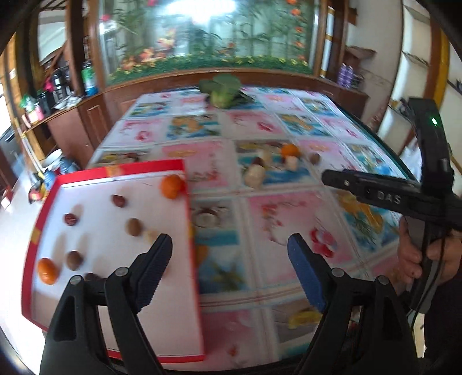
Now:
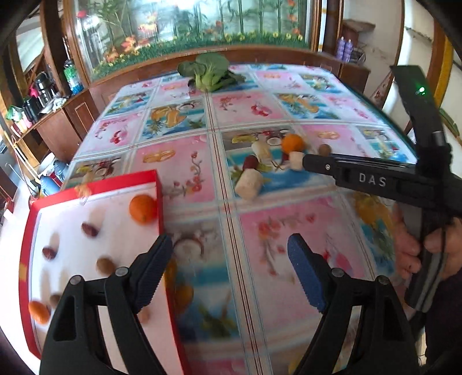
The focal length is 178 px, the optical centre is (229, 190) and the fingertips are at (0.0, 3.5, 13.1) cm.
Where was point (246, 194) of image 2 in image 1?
[252, 184]
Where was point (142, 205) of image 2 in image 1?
[174, 182]
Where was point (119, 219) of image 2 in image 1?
[147, 195]
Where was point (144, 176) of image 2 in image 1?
[174, 164]
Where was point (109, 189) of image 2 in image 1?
[140, 171]
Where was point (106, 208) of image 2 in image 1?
[135, 186]
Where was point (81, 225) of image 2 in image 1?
[109, 198]
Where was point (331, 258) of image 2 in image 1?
[319, 233]
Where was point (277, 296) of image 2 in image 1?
[277, 257]
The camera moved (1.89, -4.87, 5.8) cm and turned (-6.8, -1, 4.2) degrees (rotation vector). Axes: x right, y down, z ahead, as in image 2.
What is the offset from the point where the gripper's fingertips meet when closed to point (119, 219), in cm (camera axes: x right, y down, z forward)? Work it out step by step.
Match in image 1: (147, 195)
Lens distortion: too large to triangulate
Depth by eye ≈ 18.6 cm
Right of the camera ≈ -13.5 cm
Down from the camera ≈ 3.7 cm
From the fingertips = (right, down, depth) − fingertips = (-13.5, 3.7, 18.6) − (0.0, 3.5, 13.1) = (-13.5, 0.2, 5.5) cm
Would closing now pinch that exact spot? no
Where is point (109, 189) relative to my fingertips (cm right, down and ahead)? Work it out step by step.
Match in image 1: (140, 171)
Lens distortion: too large to triangulate
Depth by eye ≈ 20.2 cm
Right of the camera ≈ -16.2 cm
Down from the camera ≈ -0.1 cm
From the fingertips = (right, down, depth) − fingertips = (-16.2, -0.1, 20.2) − (0.0, 3.5, 13.1) = (-16.2, -3.6, 7.1) cm
Would closing now pinch that exact spot? no
